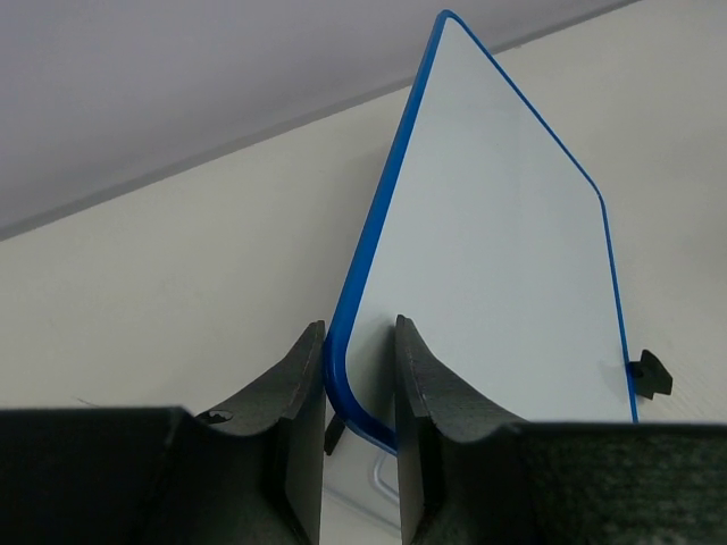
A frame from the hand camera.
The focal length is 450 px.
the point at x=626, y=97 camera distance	17.7 in
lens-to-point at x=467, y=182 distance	8.6 in
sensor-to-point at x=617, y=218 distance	14.4 in
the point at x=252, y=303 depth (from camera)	12.8 in
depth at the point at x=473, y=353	6.9 in
